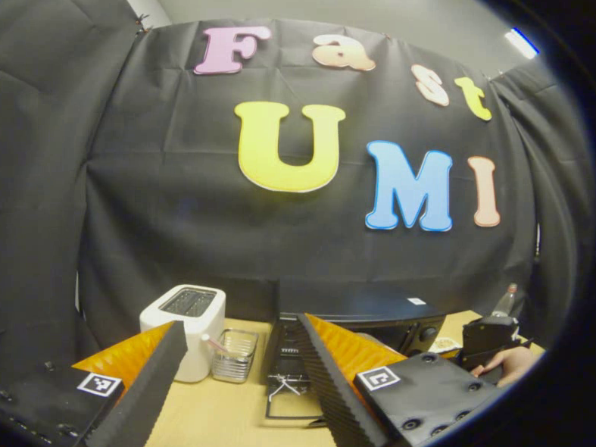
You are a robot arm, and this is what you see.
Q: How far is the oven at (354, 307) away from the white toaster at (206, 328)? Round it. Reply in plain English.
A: Just about 29 cm.
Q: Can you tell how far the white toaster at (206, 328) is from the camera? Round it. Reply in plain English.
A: 36 cm.
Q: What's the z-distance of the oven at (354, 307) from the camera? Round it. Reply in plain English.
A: Approximately 46 cm.
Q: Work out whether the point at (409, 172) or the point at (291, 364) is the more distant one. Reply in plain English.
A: I'd go with the point at (409, 172).
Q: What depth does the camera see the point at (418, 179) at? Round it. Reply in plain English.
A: 77 cm from the camera.
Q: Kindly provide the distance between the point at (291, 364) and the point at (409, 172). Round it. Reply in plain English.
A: About 73 cm.
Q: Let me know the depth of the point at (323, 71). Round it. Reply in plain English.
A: The camera is 75 cm from the point at (323, 71).
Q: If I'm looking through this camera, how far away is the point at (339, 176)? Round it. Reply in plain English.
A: Its depth is about 73 cm.
